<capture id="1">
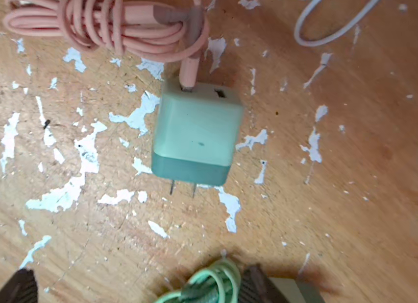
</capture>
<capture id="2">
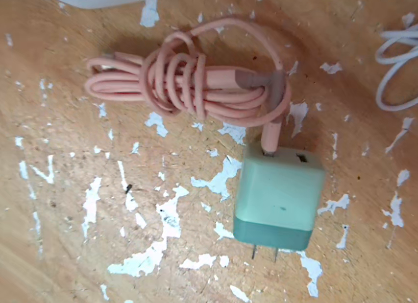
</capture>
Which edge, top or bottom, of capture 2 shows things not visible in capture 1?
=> top
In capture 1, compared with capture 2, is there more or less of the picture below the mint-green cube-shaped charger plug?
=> more
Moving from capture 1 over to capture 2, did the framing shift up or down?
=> up
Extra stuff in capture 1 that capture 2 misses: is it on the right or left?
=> right
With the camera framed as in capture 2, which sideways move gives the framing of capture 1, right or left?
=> right
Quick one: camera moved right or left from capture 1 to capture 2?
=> left
